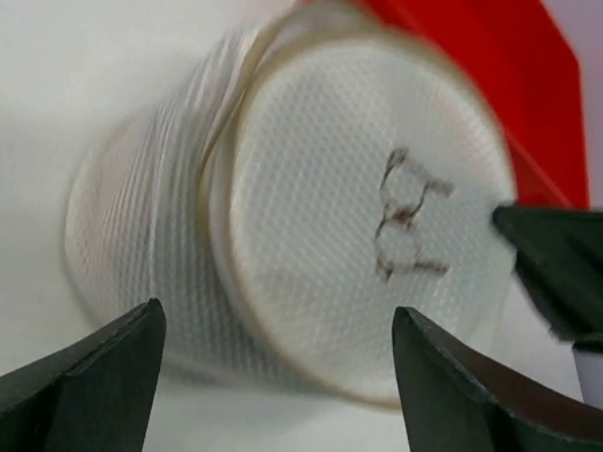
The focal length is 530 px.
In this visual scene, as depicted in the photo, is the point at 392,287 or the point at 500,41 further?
the point at 500,41

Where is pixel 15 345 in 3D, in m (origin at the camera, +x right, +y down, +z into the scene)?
(-0.137, 0.057, 0.247)

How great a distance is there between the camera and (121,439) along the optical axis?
0.112 m

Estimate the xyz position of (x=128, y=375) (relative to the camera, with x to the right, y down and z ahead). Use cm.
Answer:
(-3.9, 3.4, 11.7)

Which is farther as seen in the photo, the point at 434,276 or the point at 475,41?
the point at 475,41

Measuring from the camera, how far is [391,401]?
0.662ft

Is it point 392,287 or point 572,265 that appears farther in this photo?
point 572,265

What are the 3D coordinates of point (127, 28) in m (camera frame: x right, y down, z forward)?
(-0.110, -0.125, 0.337)

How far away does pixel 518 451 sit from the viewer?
0.063 metres

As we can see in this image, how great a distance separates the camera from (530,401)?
79 millimetres

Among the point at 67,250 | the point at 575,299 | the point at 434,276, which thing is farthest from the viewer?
the point at 67,250

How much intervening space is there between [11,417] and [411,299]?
17.1cm

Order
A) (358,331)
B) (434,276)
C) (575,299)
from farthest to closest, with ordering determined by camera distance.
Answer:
(575,299), (434,276), (358,331)

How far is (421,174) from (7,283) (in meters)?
0.202

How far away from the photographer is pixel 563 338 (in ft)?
0.890

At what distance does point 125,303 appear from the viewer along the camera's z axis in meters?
0.235

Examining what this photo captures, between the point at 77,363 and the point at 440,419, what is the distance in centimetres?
6.9

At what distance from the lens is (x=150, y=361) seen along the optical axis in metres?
0.133

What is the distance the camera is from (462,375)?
0.299 feet

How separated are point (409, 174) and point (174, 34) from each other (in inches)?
8.68

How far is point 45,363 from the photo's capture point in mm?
97

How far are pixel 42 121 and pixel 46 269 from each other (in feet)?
0.267

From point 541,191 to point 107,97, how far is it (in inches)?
17.15
